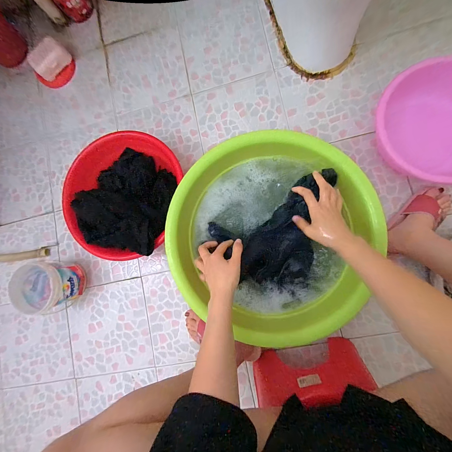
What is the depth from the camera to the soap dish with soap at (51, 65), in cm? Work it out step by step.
Opposite edges: (35, 46), (69, 82)
Real size parallel to the image plane ≈ 19.1 cm
Size in pixels = √((69 − 35)² + (82 − 46)²) = 50 px
Focal length ≈ 210 px
Distance from the camera = focal length × real size ÷ size in pixels = 210 × 19.1 ÷ 50 = 80.2 cm
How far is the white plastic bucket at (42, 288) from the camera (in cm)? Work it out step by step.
Opposite edges: (7, 288), (85, 288)
Real size parallel to the image plane ≈ 25.1 cm
Size in pixels = 85 − 7 = 78 px
Distance from the camera = focal length × real size ÷ size in pixels = 210 × 25.1 ÷ 78 = 67.6 cm
